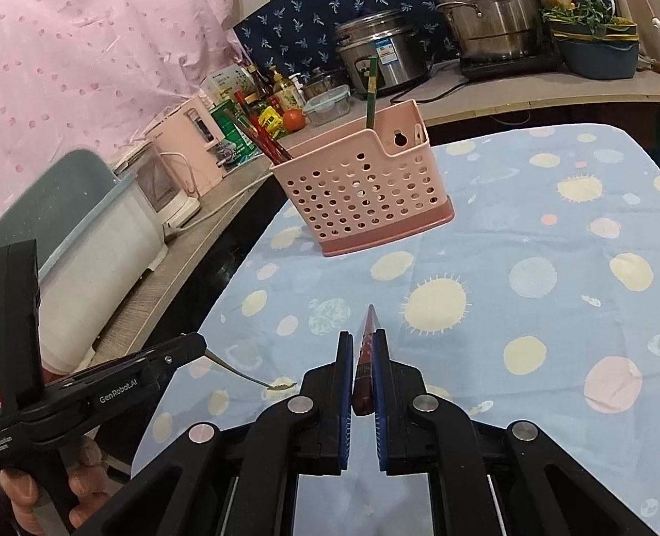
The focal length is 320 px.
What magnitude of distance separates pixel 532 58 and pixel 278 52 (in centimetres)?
98.9

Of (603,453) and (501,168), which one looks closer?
(603,453)

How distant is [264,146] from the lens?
375 millimetres

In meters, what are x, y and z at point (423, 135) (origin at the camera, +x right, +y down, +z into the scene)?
(0.108, -0.157, 0.345)

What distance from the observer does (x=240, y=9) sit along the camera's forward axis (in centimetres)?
102.9

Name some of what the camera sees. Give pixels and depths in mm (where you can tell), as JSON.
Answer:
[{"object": "dark red chopstick", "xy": [366, 355]}, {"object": "spoon", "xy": [252, 376], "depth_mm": 340}]

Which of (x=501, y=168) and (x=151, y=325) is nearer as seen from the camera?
(x=501, y=168)

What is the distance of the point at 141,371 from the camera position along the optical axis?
0.136 meters

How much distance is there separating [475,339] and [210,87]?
4.060 ft

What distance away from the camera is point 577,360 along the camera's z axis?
0.178 meters

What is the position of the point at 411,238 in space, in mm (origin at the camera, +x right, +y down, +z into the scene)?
(98, -36, 379)

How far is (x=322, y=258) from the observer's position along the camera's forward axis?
0.441m

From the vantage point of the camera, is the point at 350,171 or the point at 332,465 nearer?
the point at 332,465

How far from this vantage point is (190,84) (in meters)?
0.961

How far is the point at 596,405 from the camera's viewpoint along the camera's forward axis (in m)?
0.147

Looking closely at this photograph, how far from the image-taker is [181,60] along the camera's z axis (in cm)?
89.1

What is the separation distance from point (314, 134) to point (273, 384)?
2.361 ft

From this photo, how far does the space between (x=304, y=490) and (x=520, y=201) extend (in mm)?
378
